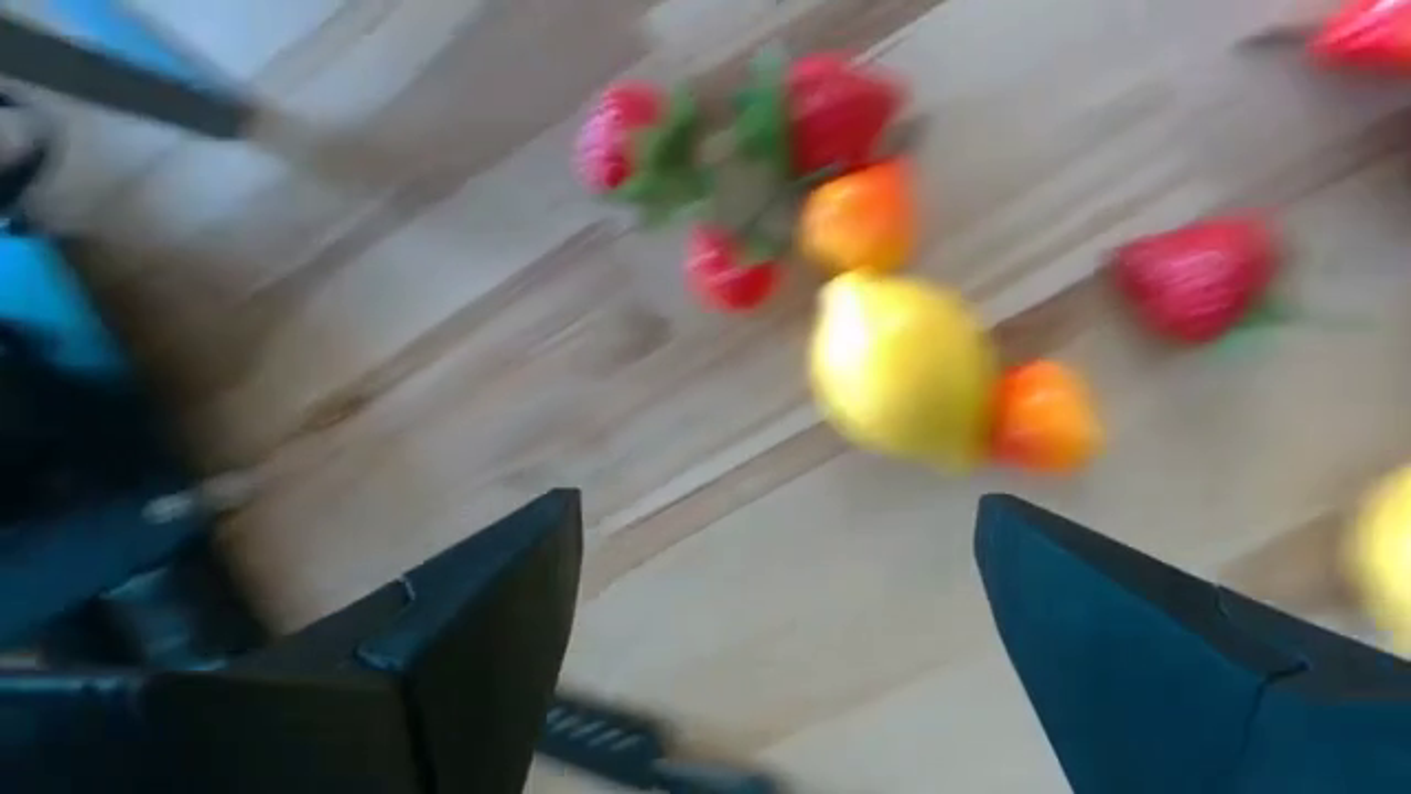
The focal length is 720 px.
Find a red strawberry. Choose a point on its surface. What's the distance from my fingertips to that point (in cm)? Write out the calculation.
Where the fingertips would meet: at (776, 527), depth ≈ 11.0 cm
Red strawberry: at (1193, 274), depth ≈ 17.7 cm
Ahead = object depth - fingertip depth = 17.7 - 11.0 = 6.7 cm
Right of the fingertips ≈ 11.1 cm
Down from the fingertips ≈ -5.1 cm
Distance = sqrt(ahead^2 + right^2 + down^2) = sqrt(6.7^2 + 11.1^2 + (-5.1)^2) = 13.9 cm
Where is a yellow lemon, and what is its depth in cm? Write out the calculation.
Position in the image: (905, 351)
Edge pixels: (809, 354), (992, 384)
Apparent size = sqrt((992 - 809)^2 + (384 - 354)^2) = 185 px
Physical size ≈ 4.9 cm
Distance from the camera = focal length * physical size / apparent size = 720 * 4.9 / 185 = 19.1 cm
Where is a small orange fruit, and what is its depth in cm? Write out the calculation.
Position in the image: (1046, 440)
Edge pixels: (1044, 471), (1054, 362)
Apparent size = sqrt((1054 - 1044)^2 + (471 - 362)^2) = 109 px
Physical size ≈ 3.0 cm
Distance from the camera = focal length * physical size / apparent size = 720 * 3.0 / 109 = 19.8 cm
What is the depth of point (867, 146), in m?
0.186
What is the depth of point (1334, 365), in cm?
19.9
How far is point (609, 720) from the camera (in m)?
0.242
